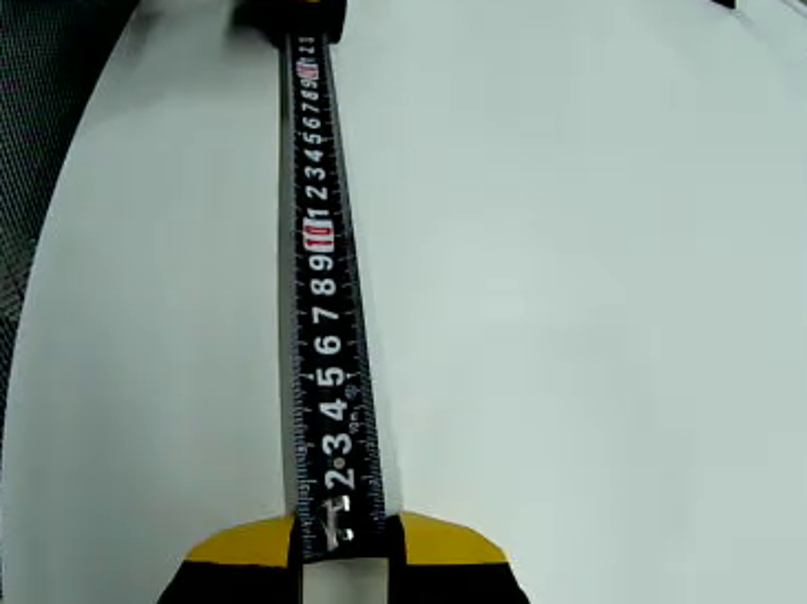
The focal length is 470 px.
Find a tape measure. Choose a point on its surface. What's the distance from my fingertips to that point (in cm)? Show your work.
Where the fingertips would meet: at (360, 498), depth: about 12.5 cm
Tape measure: at (334, 414), depth: about 12.2 cm
Forward = object depth - fingertip depth = 12.2 - 12.5 = -0.3 cm
Right of the fingertips: about -0.7 cm
Down from the fingertips: about -2.7 cm
Distance = sqrt(forward^2 + right^2 + down^2) = sqrt((-0.3)^2 + (-0.7)^2 + (-2.7)^2) = 2.8 cm
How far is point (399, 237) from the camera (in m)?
0.173
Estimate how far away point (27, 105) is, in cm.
21.3
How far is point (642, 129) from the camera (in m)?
0.205
